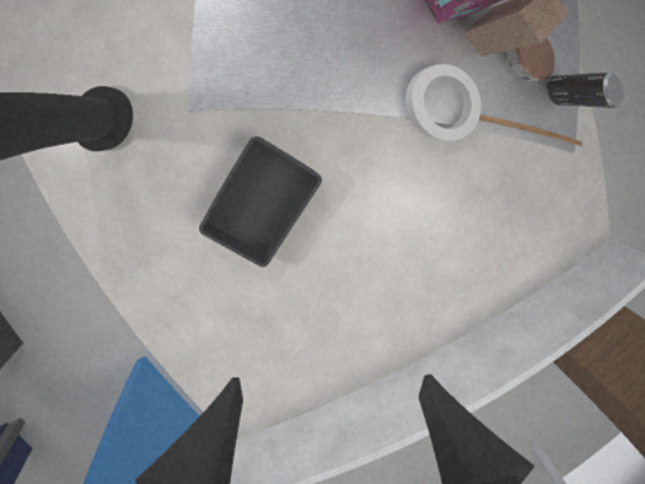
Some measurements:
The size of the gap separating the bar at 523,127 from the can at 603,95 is 5.0 cm.
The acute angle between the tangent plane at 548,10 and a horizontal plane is 0°.
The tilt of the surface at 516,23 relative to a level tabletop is 90°.
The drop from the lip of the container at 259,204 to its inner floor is 4.3 cm.
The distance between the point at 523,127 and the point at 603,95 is 14.5 cm.
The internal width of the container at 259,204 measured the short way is 9.2 cm.
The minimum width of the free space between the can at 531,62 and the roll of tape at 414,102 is 9.3 cm.
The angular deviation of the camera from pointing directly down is 20°.
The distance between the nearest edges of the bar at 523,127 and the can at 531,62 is 7.6 cm.
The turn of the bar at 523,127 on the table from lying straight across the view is 2°.
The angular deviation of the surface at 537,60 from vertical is 90°.
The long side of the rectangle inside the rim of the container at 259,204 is 13.1 cm.
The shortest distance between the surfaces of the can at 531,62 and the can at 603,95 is 1.8 cm.
